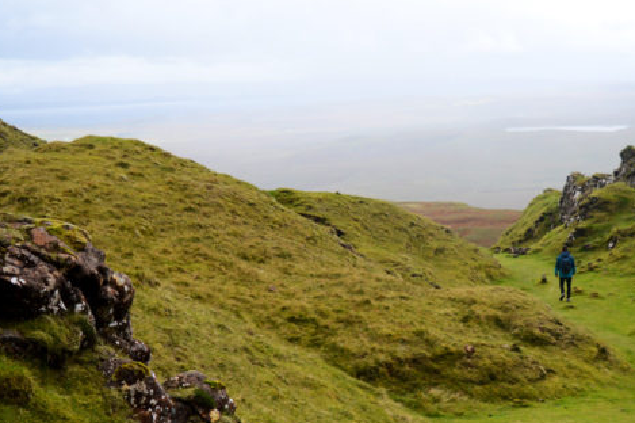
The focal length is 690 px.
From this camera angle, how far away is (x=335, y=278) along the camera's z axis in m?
42.3

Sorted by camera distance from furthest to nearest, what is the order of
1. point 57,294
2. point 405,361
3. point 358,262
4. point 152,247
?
1. point 358,262
2. point 152,247
3. point 405,361
4. point 57,294

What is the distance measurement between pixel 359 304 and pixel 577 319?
21799 mm

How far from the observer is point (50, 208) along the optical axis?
39926 mm

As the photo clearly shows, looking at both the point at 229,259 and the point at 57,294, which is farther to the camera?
the point at 229,259

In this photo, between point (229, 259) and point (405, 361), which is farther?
point (229, 259)

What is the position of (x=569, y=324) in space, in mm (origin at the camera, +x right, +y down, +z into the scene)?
(15994, 7208, 41604)

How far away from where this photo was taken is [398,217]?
241ft

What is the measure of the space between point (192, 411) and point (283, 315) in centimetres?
2065

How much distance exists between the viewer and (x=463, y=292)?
149 ft

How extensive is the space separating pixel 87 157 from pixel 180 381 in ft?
129

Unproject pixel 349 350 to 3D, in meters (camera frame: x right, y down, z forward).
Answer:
(1.67, 6.77, 33.17)

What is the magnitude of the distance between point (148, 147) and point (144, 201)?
628 inches

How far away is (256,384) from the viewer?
23.3 meters

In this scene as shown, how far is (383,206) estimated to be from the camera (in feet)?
243

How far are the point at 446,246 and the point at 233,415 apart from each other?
58.6 m

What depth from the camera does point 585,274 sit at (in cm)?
7334

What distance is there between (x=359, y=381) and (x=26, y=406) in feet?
60.6

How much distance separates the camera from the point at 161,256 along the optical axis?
125ft

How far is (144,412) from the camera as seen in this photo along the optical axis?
14.3 m

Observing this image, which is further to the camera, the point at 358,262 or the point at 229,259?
the point at 358,262

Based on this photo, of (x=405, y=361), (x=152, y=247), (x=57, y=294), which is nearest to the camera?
(x=57, y=294)

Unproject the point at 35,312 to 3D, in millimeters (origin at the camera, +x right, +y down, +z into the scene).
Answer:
(-5660, 2110, 14985)
